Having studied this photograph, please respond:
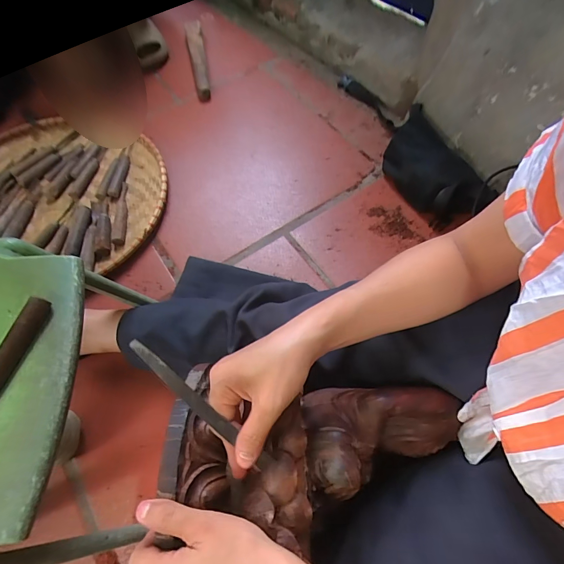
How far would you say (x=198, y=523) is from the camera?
0.253 m

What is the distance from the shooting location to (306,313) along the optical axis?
303mm

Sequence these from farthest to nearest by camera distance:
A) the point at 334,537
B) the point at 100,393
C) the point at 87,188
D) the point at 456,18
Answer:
the point at 87,188 → the point at 456,18 → the point at 100,393 → the point at 334,537

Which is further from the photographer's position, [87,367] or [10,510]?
[87,367]

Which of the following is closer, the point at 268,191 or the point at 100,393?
the point at 100,393

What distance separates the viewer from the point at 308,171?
752 mm

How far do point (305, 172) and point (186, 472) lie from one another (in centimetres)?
63.0

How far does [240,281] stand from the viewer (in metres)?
0.638

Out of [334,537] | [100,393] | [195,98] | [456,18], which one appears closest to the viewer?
[334,537]

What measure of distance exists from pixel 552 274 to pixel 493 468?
0.709 ft

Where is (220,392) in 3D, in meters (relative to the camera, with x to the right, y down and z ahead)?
(-0.049, 0.089, 0.273)

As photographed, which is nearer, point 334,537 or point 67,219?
point 334,537

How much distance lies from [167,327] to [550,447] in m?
0.452

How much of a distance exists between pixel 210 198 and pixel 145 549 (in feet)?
1.972

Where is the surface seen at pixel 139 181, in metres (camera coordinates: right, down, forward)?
(-0.306, -0.215, 0.732)

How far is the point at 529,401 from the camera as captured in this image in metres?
0.269

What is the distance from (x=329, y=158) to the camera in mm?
769

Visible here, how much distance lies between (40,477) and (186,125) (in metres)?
0.809

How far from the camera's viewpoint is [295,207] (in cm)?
71.8

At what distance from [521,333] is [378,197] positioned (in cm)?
51.2

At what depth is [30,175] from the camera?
0.721 metres

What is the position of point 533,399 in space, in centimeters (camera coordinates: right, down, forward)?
(19.8, 9.3, 26.7)

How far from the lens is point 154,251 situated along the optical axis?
66.3 centimetres
